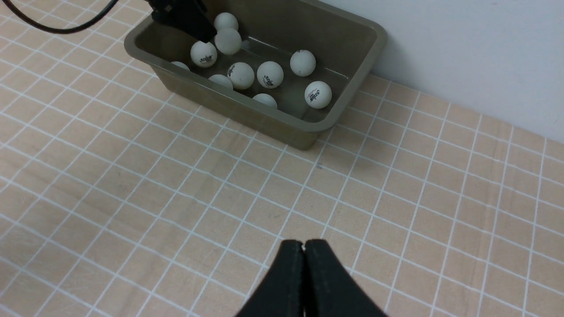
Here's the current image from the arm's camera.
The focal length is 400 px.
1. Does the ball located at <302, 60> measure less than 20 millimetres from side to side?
No.
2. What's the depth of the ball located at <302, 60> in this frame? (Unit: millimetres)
604 millimetres.
